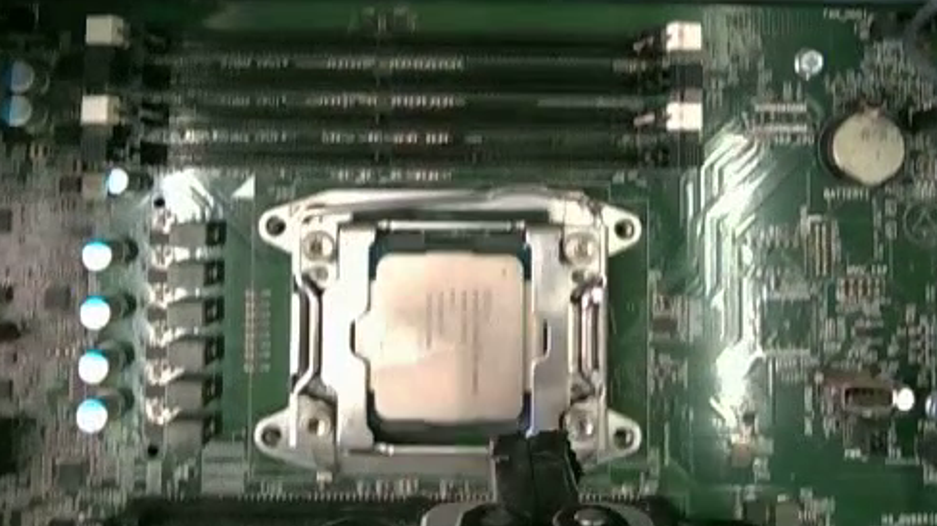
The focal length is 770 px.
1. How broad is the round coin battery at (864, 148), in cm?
2.3 cm wide.
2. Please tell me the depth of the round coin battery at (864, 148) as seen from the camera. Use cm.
The round coin battery at (864, 148) sits about 20.5 cm away.
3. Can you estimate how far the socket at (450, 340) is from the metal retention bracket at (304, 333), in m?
Just about 0.039 m.
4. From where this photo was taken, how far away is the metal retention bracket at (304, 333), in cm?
It's roughly 20.1 cm from the lens.
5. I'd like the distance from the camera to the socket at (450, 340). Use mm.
Approximately 197 mm.
